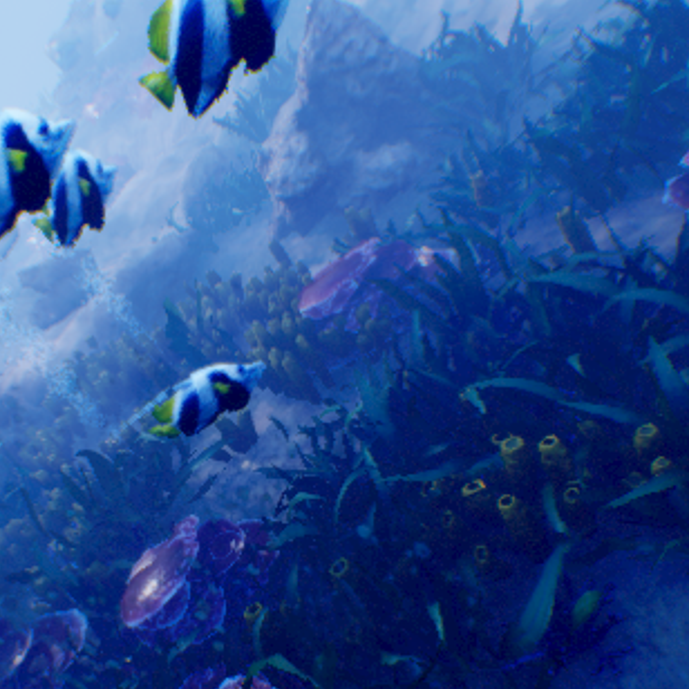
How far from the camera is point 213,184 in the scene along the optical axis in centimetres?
1401

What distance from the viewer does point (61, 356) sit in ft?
35.6

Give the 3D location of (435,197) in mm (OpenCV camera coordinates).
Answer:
(964, -1595, 8990)

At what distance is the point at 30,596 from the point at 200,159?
927 centimetres

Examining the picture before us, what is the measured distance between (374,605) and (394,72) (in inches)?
312

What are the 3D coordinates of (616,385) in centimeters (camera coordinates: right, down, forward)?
(187, 35, 543)

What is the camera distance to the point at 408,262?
7480mm

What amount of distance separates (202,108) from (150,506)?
178 inches

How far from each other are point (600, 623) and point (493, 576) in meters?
0.64

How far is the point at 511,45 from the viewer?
11.4 metres

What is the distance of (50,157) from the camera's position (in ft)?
9.45

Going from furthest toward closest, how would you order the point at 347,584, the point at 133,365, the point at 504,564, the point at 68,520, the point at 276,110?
1. the point at 276,110
2. the point at 133,365
3. the point at 68,520
4. the point at 504,564
5. the point at 347,584

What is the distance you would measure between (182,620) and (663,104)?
6.14 m

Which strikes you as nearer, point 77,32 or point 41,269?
point 41,269

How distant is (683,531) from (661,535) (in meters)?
0.11

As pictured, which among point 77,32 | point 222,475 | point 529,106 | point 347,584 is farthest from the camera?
point 77,32

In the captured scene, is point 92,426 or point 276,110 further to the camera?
point 276,110

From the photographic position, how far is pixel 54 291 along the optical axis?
487 inches

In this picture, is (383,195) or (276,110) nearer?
(383,195)

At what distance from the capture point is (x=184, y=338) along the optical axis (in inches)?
335

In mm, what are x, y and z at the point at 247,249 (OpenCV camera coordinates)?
(-1611, -1433, 11739)

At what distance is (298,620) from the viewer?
4007 millimetres

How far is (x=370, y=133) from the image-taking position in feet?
35.6
